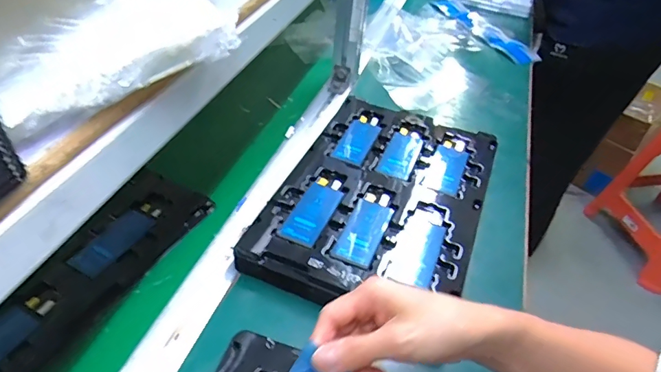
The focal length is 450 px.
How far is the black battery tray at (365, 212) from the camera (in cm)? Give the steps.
Edges: (243, 233), (462, 291)
True size ≈ 28.2 cm
Size in pixels = √((462 - 243)² + (291 - 233)²) = 227 px
Distance = focal length · true size / size in pixels = 450 · 28.2 / 227 = 55.9 cm
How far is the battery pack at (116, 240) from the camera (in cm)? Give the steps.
Edges: (78, 271), (145, 214)
True size ≈ 10.0 cm
Size in pixels = √((145 - 78)² + (271 - 214)²) = 88 px
Distance = focal length · true size / size in pixels = 450 · 10.0 / 88 = 51.1 cm
